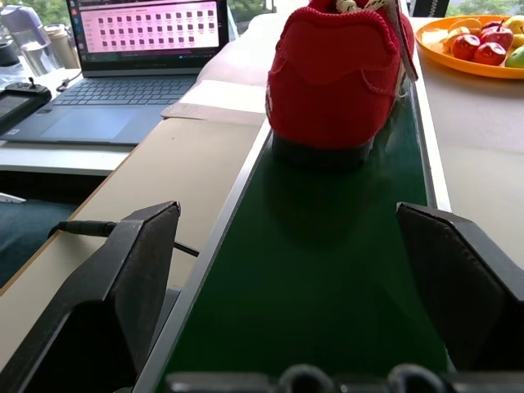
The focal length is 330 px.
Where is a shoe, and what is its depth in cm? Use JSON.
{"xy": [335, 77], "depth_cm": 13.4}
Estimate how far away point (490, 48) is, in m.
0.35
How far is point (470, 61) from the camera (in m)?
0.37
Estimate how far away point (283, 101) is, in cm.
14.7
